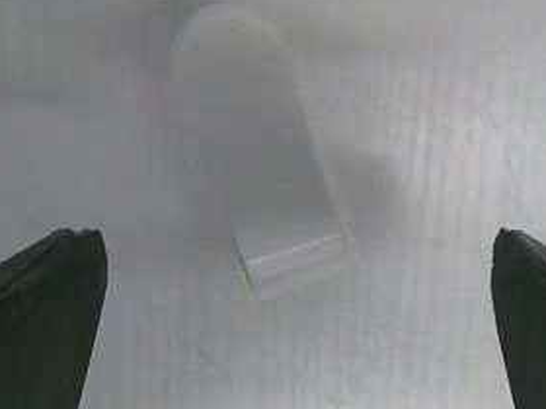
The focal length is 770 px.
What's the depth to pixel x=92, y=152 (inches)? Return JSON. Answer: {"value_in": 7.3}
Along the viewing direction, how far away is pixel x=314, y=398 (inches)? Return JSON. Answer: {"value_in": 7.9}
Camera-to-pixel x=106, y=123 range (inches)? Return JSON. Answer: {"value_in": 7.2}
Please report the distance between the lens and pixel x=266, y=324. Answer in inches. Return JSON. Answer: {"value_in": 7.7}
